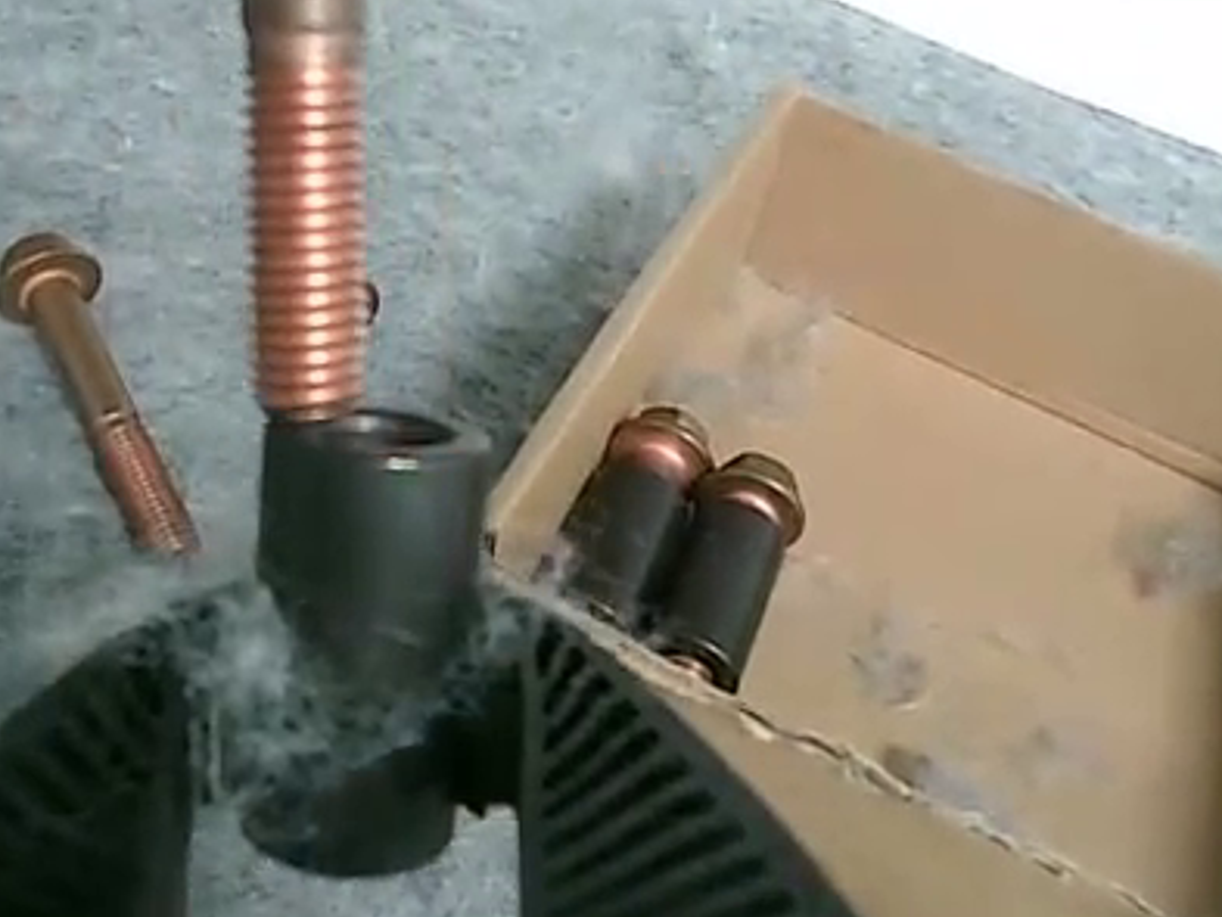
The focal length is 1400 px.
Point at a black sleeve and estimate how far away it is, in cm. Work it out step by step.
Position in the image: (371, 533)
Edge pixels: (345, 874), (384, 412)
Apparent size = √((384 − 345)² + (874 − 412)²) = 464 px
Physical size ≈ 3.6 cm
Depth = focal length × physical size ÷ apparent size = 1400 × 3.6 ÷ 464 = 10.9 cm
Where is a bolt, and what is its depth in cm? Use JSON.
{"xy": [306, 194], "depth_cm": 11.2}
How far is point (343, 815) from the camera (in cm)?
10.9
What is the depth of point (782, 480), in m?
0.27
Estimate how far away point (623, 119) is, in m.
0.39
